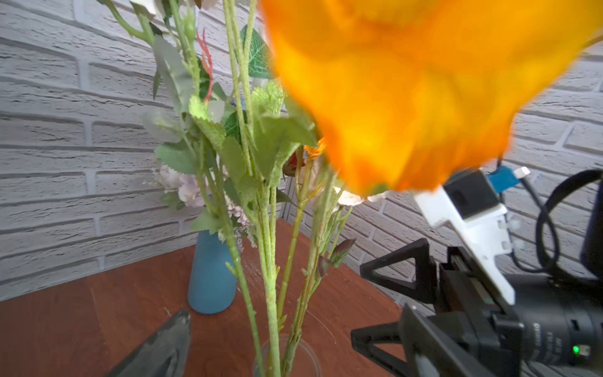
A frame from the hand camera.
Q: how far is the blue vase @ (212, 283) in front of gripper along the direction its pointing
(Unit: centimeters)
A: 23.8
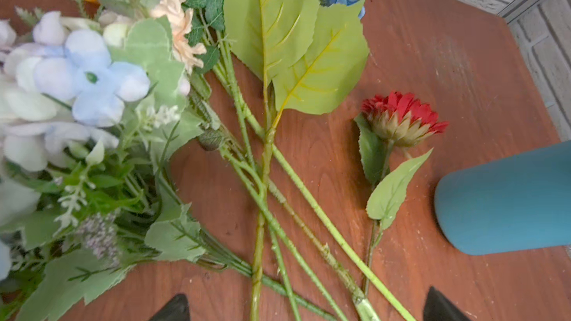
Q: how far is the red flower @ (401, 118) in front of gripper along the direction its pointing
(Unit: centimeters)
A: 21.0
